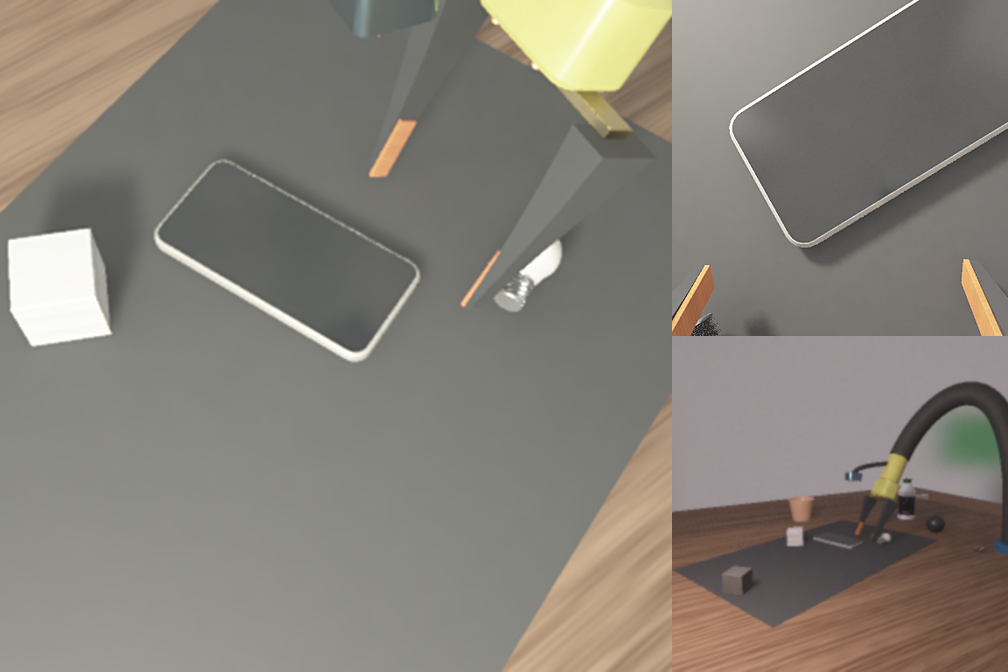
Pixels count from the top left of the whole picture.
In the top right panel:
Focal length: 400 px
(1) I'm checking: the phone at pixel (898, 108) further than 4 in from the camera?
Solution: yes
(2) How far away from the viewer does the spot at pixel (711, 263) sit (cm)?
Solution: around 17.9 cm
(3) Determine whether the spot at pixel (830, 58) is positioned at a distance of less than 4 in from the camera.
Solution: no
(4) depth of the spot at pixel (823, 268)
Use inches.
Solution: around 6.7 in
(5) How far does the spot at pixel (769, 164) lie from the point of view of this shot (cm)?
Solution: around 17.1 cm
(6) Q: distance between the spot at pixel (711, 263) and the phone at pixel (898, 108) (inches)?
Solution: around 4.2 in
